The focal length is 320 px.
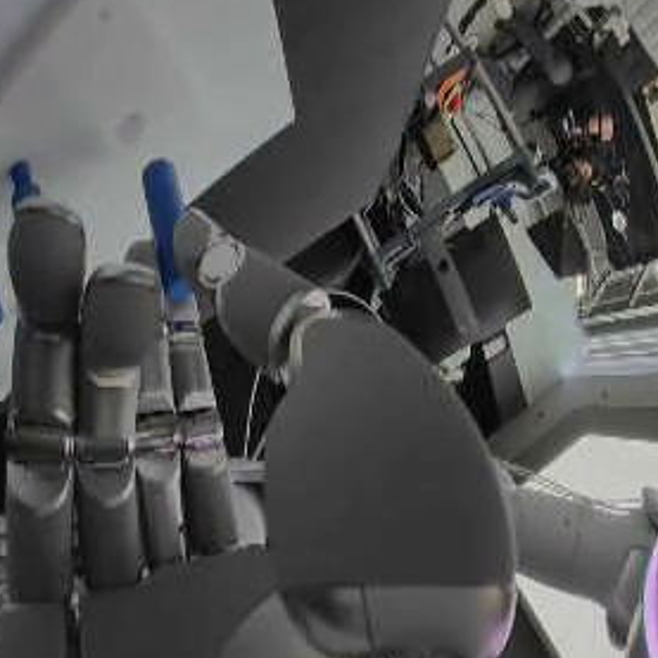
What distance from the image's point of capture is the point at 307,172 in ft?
1.03

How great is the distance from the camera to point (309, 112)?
0.737ft

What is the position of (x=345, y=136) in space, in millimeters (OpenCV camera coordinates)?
(22, -148, 296)

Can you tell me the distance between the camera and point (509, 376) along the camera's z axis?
10.432ft

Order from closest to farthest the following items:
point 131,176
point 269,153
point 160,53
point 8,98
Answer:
point 8,98
point 160,53
point 131,176
point 269,153

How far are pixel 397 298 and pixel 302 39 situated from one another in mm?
1177

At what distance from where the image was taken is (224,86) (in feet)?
0.46

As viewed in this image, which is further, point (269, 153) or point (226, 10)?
point (269, 153)

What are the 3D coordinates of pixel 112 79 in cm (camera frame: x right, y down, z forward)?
(-7.6, -8.1, 9.0)

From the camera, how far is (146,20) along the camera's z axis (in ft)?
0.27

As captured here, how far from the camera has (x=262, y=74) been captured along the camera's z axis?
151 mm

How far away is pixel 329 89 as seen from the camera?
212 mm

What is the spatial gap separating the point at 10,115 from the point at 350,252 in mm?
1333

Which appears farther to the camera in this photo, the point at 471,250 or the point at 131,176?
the point at 471,250

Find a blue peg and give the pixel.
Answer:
[165, 226]

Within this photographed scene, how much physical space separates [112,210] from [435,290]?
1153mm

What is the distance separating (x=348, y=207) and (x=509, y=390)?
3.30 meters

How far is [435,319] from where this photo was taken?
119.7 cm
